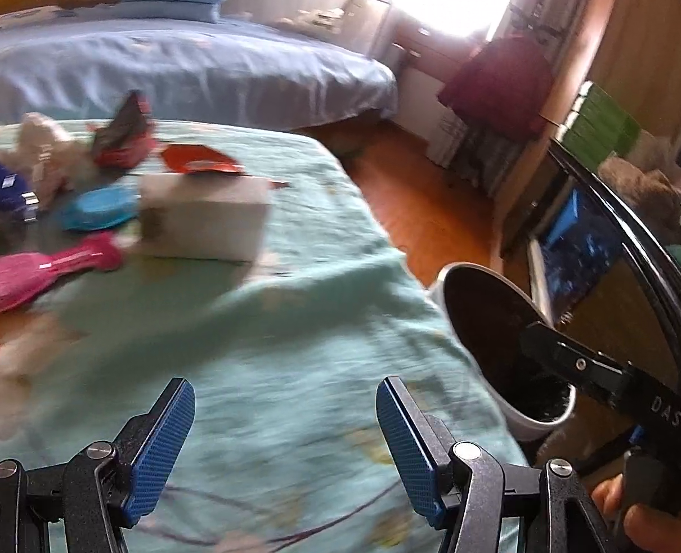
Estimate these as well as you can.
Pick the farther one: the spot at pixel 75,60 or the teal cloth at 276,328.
spot at pixel 75,60
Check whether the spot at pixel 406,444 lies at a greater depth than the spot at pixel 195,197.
No
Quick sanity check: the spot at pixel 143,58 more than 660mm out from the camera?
No
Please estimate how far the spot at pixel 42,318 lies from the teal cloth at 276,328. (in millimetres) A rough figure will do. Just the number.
131
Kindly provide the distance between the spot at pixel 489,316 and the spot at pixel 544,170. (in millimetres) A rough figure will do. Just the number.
1195
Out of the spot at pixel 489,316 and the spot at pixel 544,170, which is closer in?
spot at pixel 489,316
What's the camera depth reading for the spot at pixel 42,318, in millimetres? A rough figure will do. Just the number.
130
